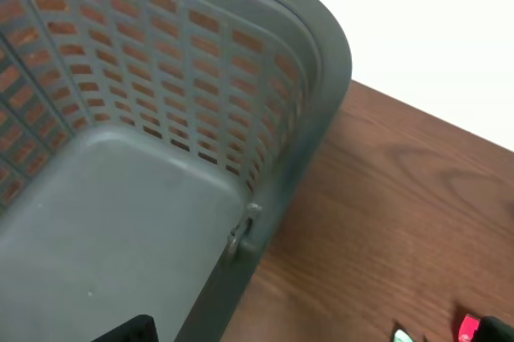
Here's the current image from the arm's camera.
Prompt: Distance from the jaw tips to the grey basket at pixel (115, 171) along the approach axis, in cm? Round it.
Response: I'd say 35 centimetres.

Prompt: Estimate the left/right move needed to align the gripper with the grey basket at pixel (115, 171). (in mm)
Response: It comes to 242 millimetres left.

